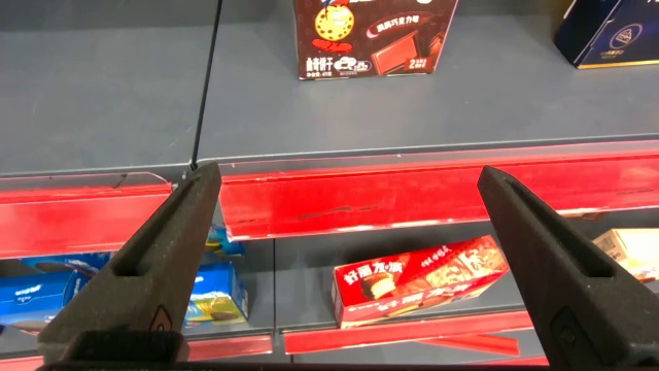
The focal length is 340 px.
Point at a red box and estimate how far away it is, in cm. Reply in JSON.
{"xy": [387, 287], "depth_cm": 44.2}
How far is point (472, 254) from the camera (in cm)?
46.7
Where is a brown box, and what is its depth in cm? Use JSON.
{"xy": [365, 37], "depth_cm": 19.4}
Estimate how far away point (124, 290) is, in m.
0.070
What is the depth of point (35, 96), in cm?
20.3
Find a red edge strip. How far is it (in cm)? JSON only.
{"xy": [305, 341], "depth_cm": 50.6}
